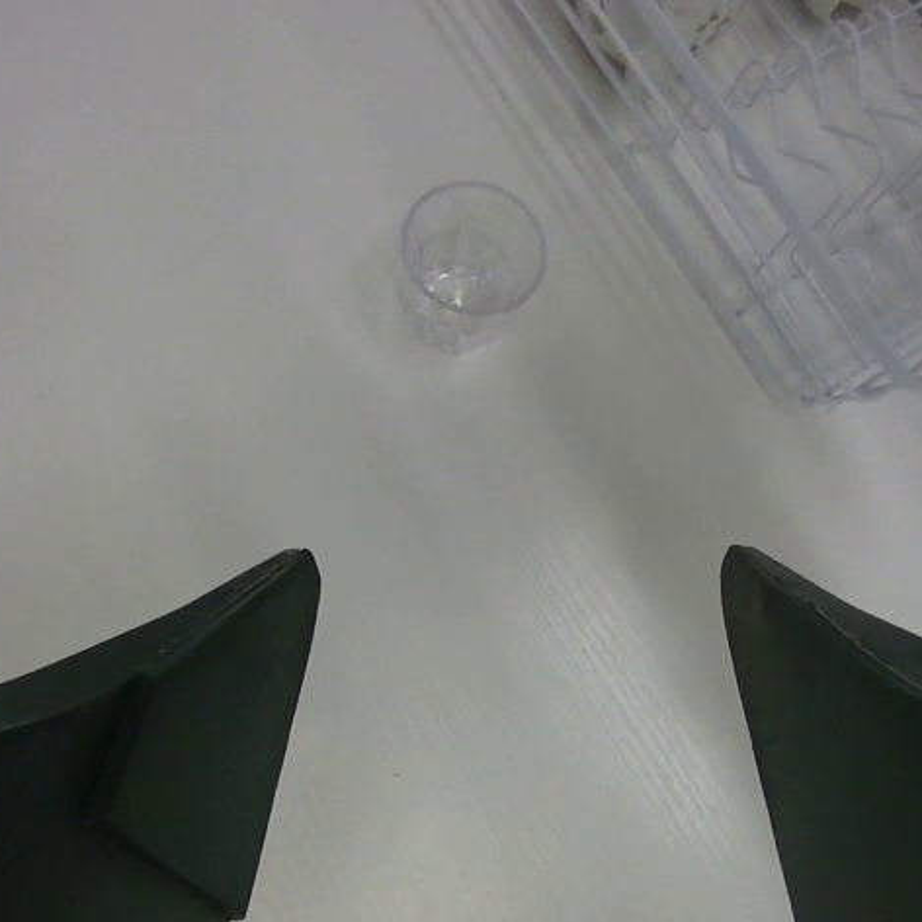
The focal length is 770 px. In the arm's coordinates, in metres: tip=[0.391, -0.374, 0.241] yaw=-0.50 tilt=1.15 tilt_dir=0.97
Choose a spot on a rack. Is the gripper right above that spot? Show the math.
Rack: at (803, 157)
Spot straight below the gripper: (419, 634)
Gap right in the picture ≈ 0.220 m
Gap up in the picture ≈ 0.286 m
Picture right, in the arm's axes = (cos(yaw), sin(yaw)) = (cos(-0.50), sin(-0.50)) = (0.878, -0.479)
Picture up, in the arm's axes = (-sin(yaw), cos(yaw)) = (0.479, 0.878)
Move = gap right · picture right + gap up · picture up = 0.220 · (0.878, -0.479) + 0.286 · (0.479, 0.878) = (0.330, 0.146) m
New position = tip + move = (0.391, -0.374) + (0.330, 0.146) = (0.721, -0.228) m
Distance to move = √(0.330² + 0.146²) = 0.361 m
Lined up (within 0.02 m)? 0.361 ≥ 0.02, so no
